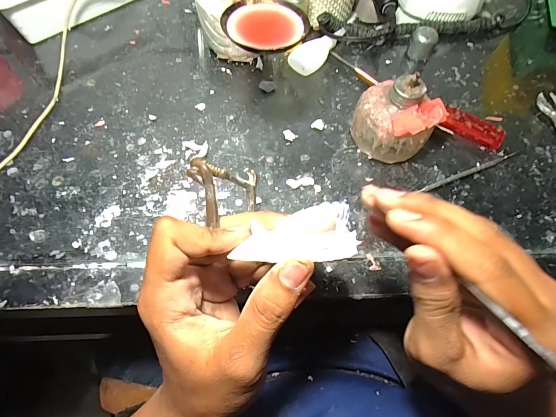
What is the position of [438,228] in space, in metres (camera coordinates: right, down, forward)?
(0.076, 0.010, 0.167)

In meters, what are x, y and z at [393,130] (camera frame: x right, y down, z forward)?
(0.105, -0.071, 0.319)

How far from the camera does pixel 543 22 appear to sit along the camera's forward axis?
493mm

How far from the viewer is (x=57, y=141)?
35.1cm

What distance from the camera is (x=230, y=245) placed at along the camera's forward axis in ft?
0.65

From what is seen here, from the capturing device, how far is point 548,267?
31.6 cm

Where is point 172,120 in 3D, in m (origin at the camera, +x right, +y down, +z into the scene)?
(-0.111, -0.092, 0.370)

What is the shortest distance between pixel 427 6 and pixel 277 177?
12.33 inches

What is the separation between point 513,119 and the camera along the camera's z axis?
1.295 ft

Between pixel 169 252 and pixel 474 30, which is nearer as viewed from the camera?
pixel 169 252

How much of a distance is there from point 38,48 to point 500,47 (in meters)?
0.70

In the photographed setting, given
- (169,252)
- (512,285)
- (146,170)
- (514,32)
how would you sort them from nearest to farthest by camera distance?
(512,285)
(169,252)
(146,170)
(514,32)

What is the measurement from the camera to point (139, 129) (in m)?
0.36

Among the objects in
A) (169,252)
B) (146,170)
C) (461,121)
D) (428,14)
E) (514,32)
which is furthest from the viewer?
(514,32)

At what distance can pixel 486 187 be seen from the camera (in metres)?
0.35

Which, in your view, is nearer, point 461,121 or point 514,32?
point 461,121

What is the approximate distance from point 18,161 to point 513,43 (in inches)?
27.65

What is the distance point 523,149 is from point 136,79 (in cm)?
42.7

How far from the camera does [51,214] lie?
314 millimetres

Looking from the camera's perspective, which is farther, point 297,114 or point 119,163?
point 297,114

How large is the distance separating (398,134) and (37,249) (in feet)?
1.08

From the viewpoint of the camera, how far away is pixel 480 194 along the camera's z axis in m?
0.34

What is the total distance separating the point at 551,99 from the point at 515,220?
17.5cm
